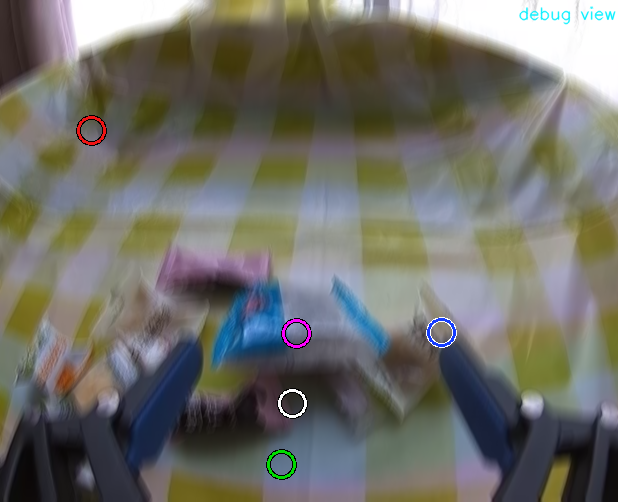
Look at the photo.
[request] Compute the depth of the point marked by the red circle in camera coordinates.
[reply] approx. 14.1 in
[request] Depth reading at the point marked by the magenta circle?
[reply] approx. 6.0 in
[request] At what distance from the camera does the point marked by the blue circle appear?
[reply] approx. 6.3 in
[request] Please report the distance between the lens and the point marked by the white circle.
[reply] approx. 6.7 in
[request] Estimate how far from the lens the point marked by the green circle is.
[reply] approx. 5.7 in
